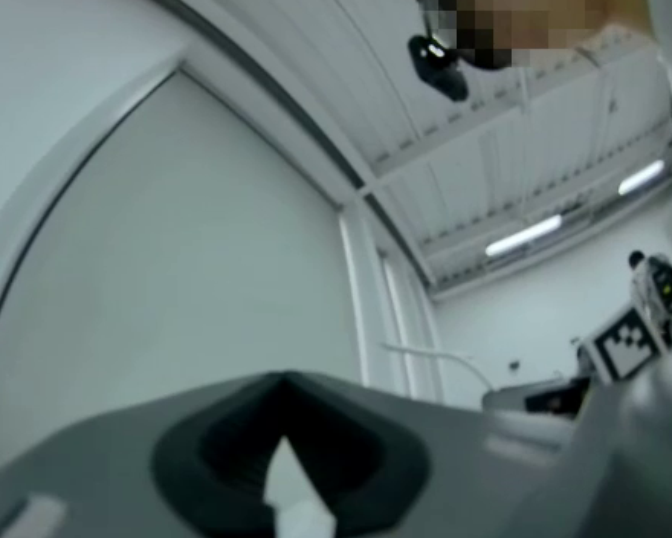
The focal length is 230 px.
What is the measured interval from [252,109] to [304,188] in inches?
23.74

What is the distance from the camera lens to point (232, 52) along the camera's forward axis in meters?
0.931

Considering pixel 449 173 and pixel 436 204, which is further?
pixel 436 204

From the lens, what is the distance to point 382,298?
1.525m

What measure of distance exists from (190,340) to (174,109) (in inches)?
35.50

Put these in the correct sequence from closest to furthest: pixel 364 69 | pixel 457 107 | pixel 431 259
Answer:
pixel 364 69 < pixel 457 107 < pixel 431 259

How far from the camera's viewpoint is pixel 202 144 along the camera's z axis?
0.744 metres

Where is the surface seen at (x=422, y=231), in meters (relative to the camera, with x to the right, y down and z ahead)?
(1.128, -0.473, 2.994)

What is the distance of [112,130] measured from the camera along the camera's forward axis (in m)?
0.408

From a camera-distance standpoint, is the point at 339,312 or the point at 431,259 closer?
the point at 339,312

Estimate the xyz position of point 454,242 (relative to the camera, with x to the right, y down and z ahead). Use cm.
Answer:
(160.9, -34.5, 307.7)

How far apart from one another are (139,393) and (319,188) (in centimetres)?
167.9

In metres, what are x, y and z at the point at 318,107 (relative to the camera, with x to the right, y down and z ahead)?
(-0.068, -1.022, 1.280)

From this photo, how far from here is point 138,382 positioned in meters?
0.338

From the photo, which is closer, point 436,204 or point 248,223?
point 248,223

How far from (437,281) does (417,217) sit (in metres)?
2.096

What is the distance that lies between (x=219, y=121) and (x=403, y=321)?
2.229m

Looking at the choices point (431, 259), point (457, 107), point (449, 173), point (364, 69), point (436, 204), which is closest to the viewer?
point (364, 69)

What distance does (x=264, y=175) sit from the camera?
3.582 ft

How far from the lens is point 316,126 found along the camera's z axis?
4.987 ft

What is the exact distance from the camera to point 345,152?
161.2 cm

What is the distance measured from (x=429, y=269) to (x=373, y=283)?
2325mm

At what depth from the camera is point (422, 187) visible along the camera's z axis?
2307 mm
